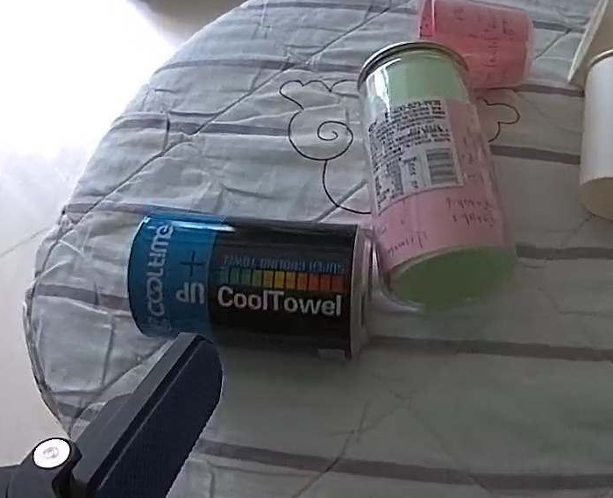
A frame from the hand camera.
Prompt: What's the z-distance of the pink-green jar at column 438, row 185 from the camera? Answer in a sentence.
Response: The pink-green jar at column 438, row 185 is at a depth of 24.0 centimetres.

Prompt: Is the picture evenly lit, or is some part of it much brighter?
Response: The upper left corner is much brighter than the rest and looks washed out.

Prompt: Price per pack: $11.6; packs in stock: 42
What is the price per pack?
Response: The price per pack is $11.6.

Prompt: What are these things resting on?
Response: A pale quilted cloth with dark stripes

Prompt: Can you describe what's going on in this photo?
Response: A black and blue CoolTowel container lies on its side next to a clear container with pink and green inside. Another pink item and some pale, cup-like objects sit near the top and right edges. A dark gripper part reaches in from the lower left.

